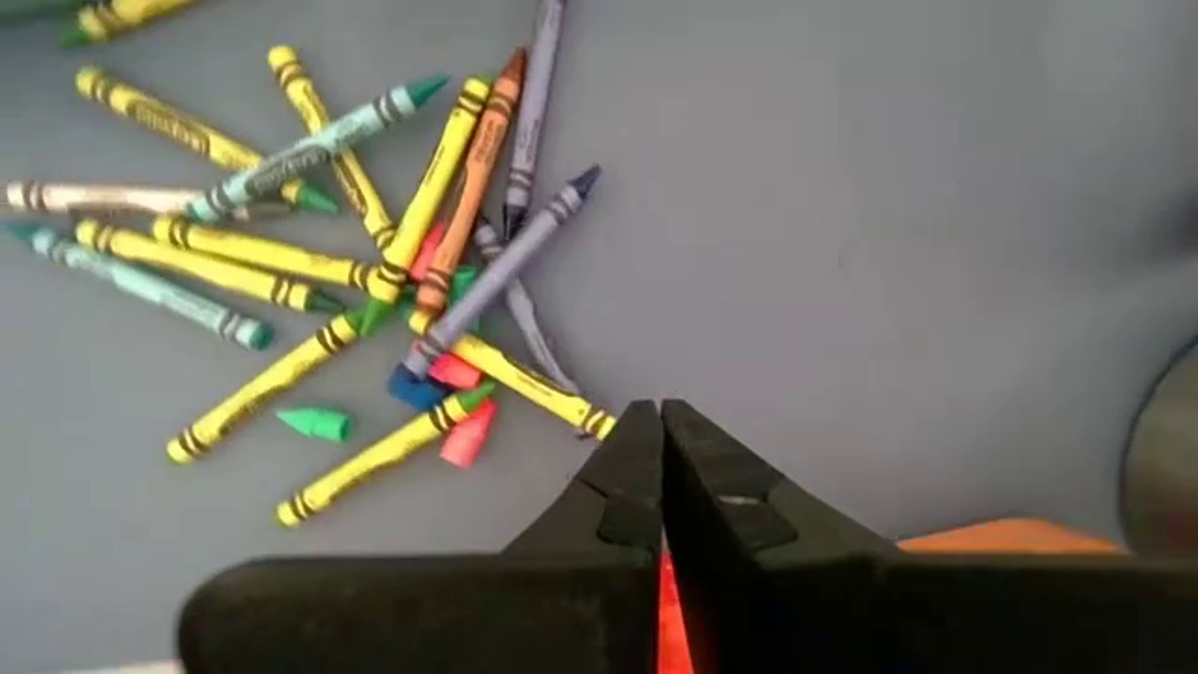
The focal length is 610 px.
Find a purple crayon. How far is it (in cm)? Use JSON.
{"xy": [459, 317], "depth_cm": 19.9}
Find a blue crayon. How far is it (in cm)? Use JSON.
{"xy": [259, 180], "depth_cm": 19.0}
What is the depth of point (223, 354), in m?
0.209
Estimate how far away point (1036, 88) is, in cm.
20.6
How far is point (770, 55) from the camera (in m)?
0.203
